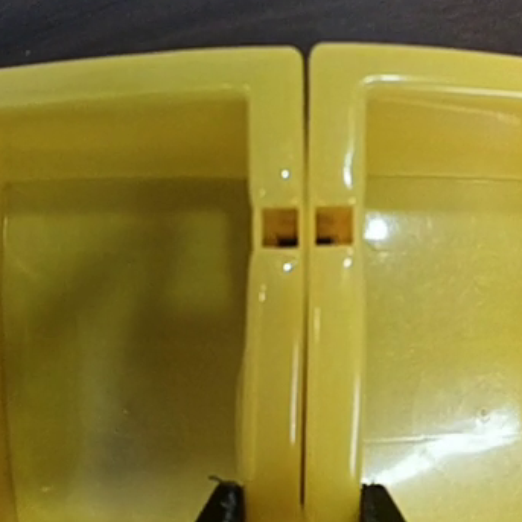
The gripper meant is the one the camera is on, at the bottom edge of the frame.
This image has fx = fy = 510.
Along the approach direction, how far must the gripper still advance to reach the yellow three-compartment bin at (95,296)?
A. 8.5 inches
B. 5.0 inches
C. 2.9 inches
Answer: C
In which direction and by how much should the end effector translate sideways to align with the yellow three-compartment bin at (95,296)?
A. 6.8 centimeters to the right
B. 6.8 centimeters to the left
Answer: B
